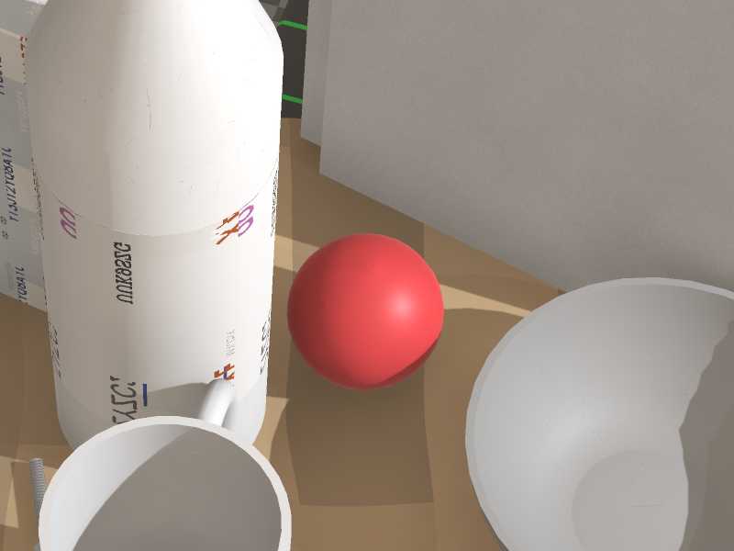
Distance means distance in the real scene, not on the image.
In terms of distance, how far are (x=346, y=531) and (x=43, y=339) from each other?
0.14 metres

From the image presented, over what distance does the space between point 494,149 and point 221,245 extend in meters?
0.16

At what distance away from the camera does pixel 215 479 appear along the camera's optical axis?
678mm

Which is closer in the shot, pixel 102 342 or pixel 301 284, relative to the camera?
pixel 102 342

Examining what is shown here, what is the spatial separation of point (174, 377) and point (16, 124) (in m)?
0.10

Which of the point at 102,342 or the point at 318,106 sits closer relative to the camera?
the point at 102,342

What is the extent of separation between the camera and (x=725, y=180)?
0.72 meters

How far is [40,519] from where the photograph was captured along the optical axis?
633 mm

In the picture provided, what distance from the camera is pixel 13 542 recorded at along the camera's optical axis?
73.7 centimetres

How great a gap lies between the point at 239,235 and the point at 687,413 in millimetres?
209

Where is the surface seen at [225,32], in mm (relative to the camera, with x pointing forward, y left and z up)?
(594, 40, 68)

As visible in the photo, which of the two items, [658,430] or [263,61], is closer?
[263,61]

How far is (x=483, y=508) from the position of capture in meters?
0.70

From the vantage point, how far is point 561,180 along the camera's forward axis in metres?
0.77

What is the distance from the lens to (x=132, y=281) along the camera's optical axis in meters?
0.65

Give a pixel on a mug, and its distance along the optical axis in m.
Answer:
(169, 487), 0.687 m

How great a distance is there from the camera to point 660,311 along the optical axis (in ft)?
2.51

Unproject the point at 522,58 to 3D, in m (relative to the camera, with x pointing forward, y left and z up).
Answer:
(0.733, -0.054, 0.075)
